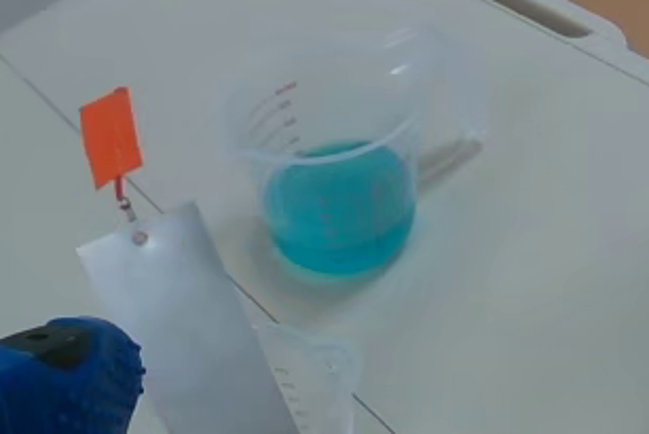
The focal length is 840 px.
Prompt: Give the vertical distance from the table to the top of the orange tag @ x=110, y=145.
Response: It reaches 15.0 cm.

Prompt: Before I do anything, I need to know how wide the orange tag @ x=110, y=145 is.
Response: Something like 1.9 cm.

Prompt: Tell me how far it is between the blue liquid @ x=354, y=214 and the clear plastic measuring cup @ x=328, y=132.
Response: Estimated: 7.3 cm.

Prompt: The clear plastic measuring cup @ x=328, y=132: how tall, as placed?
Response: Its top is 8.0 cm up.

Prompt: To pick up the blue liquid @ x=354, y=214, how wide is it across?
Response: Looks like 7.4 cm.

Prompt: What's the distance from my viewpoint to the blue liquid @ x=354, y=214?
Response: Looks like 39.9 cm.

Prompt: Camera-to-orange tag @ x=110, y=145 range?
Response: Its depth is about 29.4 cm.

